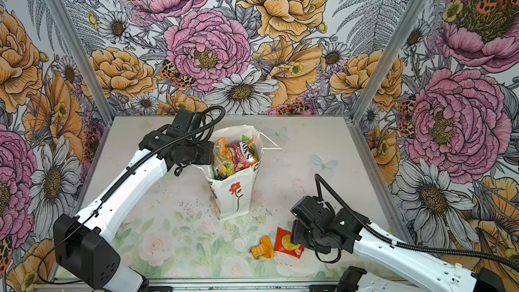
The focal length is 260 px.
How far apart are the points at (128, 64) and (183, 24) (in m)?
0.288
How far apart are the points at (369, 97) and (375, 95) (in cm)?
3.1
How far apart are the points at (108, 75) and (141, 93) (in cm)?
15.2
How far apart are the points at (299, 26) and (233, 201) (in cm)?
66.6
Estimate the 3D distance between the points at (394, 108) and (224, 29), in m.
0.729
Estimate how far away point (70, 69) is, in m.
0.959
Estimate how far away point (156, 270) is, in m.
0.806
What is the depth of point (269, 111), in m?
1.266
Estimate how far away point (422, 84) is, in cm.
87.4
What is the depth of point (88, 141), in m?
1.088
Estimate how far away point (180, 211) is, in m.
0.927
